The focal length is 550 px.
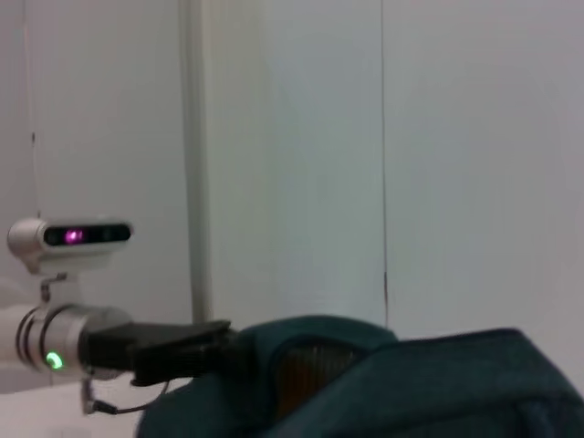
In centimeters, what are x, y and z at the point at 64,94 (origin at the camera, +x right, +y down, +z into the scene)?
(-45.1, -24.3, 107.6)

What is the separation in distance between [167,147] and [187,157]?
1.96 inches

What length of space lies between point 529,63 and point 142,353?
0.432 m

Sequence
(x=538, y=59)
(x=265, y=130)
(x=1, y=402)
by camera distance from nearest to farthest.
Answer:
(x=538, y=59) → (x=1, y=402) → (x=265, y=130)

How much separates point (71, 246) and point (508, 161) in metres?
0.418

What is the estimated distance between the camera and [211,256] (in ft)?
4.098

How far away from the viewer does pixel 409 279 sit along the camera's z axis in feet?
2.321

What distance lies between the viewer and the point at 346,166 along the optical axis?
795 millimetres

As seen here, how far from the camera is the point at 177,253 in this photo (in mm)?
1230

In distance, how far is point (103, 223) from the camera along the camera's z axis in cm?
46.6

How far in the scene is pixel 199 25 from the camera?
3.803ft

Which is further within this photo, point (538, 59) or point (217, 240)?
point (217, 240)

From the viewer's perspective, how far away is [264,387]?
1.043 feet

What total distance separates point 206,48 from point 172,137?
0.197m

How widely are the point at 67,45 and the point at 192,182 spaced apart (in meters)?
0.362

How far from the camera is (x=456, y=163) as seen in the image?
618 mm

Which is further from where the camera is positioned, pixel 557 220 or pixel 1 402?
pixel 1 402

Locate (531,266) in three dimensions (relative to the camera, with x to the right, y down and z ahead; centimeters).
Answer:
(23.2, 4.6, 55.3)

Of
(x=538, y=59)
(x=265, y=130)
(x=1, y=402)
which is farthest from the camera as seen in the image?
(x=265, y=130)

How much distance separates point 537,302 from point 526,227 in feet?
0.246

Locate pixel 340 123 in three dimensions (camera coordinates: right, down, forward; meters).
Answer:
(0.061, -0.139, 0.793)

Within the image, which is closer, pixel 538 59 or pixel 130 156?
pixel 538 59

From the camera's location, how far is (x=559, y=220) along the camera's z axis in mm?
521
